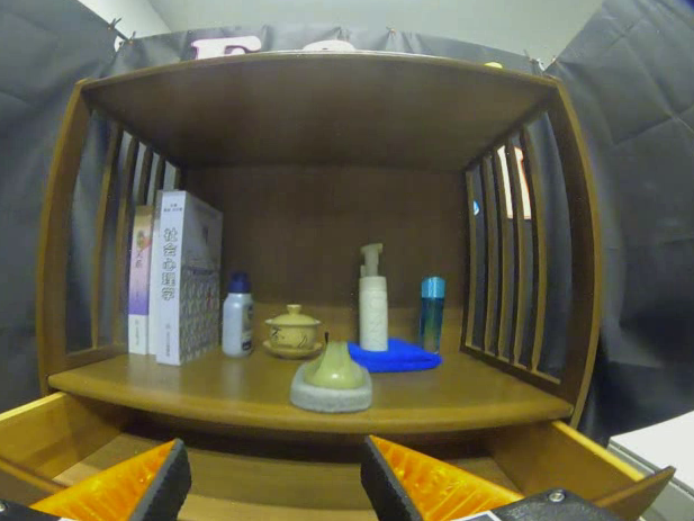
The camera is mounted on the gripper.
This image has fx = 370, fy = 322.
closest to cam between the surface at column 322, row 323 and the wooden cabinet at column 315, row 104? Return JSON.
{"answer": "wooden cabinet at column 315, row 104"}
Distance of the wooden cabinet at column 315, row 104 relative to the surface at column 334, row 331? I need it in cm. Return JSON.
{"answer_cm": 41.3}
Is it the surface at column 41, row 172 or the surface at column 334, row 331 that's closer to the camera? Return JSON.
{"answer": "surface at column 334, row 331"}
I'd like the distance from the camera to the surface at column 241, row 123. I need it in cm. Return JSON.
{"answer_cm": 45.6}
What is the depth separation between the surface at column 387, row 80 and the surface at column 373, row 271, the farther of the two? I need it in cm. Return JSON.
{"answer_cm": 21.0}
